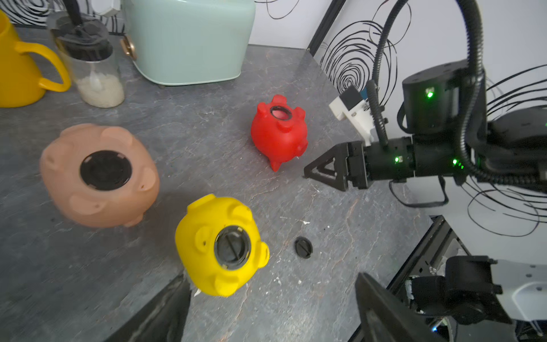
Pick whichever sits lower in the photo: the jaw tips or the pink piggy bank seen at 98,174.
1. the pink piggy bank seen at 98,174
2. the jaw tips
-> 2. the jaw tips
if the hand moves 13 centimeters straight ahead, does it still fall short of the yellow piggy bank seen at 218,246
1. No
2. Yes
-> 1. No
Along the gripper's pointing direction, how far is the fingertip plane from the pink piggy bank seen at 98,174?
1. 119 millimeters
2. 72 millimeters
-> 1. 119 millimeters
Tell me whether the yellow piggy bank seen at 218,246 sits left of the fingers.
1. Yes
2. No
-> 1. Yes
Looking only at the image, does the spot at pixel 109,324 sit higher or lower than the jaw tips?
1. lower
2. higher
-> 1. lower
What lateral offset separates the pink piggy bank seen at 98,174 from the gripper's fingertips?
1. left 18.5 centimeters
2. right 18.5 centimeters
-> 1. left 18.5 centimeters
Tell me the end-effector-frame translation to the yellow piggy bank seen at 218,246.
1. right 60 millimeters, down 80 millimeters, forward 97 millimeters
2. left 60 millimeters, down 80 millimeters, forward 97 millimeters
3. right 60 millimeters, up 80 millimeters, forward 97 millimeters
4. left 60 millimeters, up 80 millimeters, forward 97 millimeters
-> 2. left 60 millimeters, down 80 millimeters, forward 97 millimeters
